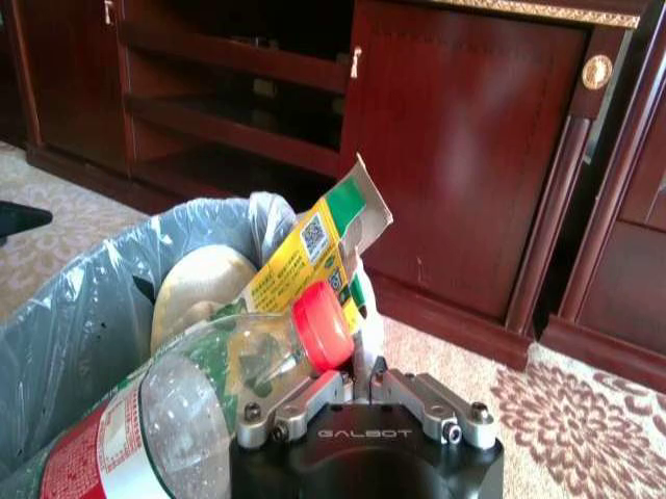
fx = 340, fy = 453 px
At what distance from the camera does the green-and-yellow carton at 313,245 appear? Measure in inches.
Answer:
8.5 inches
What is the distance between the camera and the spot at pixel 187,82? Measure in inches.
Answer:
48.8 inches
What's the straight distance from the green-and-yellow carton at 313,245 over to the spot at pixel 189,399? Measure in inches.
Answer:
3.9 inches
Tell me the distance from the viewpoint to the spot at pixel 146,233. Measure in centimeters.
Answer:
24.7 centimeters
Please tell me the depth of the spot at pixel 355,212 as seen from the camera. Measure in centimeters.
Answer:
20.1 centimeters
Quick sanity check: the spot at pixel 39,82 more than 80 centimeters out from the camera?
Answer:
yep
